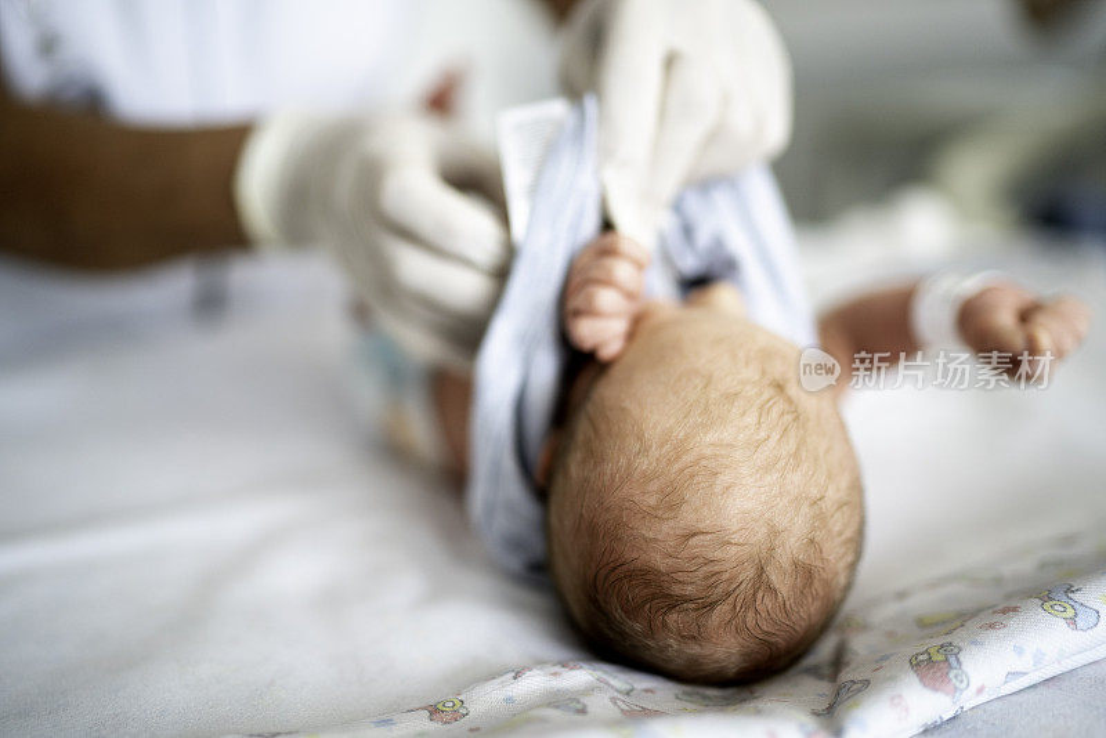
Operator: Check whether the distance from the camera to the white latex glove at pixel 387,219 exceeds 900 mm. (Y/N)
Robot: N.
Operator: Could you estimate how far the surface at 531,230 is from the camera? Use a full sentence.
Robot: The z-distance from the camera to the surface at 531,230 is 354 mm.
Operator: quick q: the surface at 67,8 under 300 mm from the cam? (Y/N)
Robot: N.
Operator: Please compute the straight-line distance between the white latex glove at pixel 387,219 and the surface at 531,230. Use a full sentence.
Robot: The white latex glove at pixel 387,219 and the surface at 531,230 sit about 67 mm from each other.
